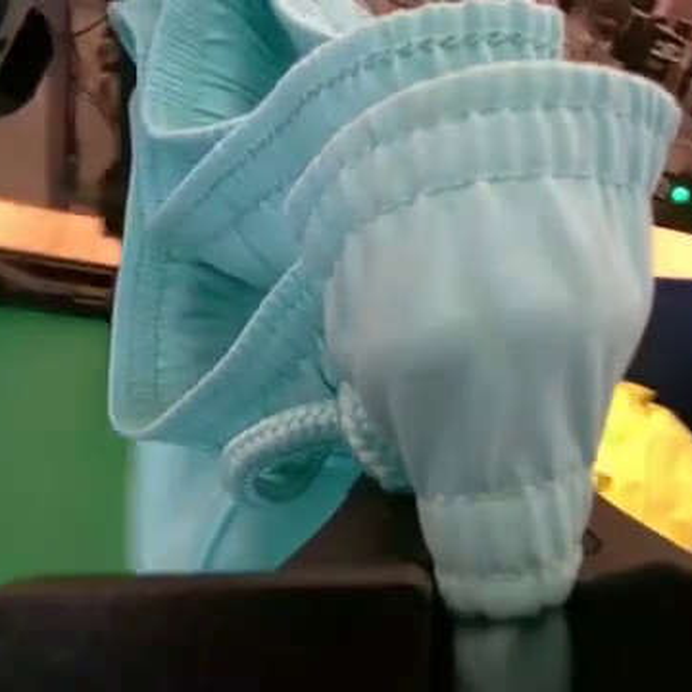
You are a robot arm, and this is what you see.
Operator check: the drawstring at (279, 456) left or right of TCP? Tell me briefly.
My answer: left.

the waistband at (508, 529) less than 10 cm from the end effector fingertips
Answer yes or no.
Yes.

